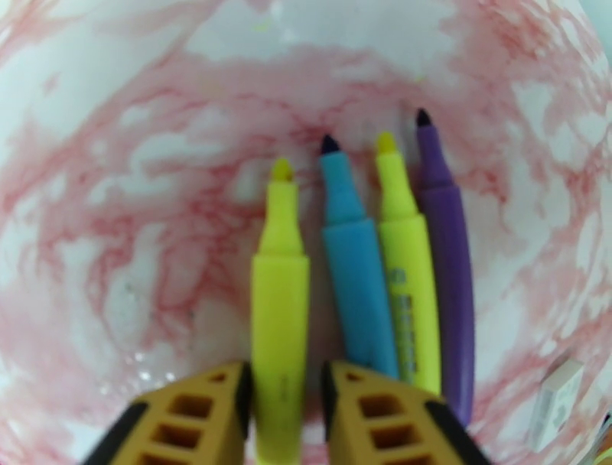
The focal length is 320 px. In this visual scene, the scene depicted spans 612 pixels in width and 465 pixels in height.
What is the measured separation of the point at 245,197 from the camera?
9.4cm

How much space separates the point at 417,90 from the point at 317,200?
5.4 centimetres

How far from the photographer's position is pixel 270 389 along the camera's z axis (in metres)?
0.08

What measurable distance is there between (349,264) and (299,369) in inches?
1.31

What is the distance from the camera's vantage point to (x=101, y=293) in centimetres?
8.9

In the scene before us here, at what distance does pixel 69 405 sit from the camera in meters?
0.09

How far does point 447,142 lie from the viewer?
0.10 meters

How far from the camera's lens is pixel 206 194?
0.304ft

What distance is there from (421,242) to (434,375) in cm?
4.4

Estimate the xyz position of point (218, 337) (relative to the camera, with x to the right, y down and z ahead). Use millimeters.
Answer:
(-22, 36, 93)

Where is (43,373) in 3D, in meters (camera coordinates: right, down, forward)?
(-0.100, 0.062, 0.086)

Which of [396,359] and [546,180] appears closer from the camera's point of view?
[396,359]

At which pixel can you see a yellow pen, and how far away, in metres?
(281,306), 0.082 metres

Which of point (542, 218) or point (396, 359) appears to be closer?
point (396, 359)

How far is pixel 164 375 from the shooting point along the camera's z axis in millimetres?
91

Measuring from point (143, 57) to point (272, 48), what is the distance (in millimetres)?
45

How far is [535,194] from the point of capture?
0.10 meters
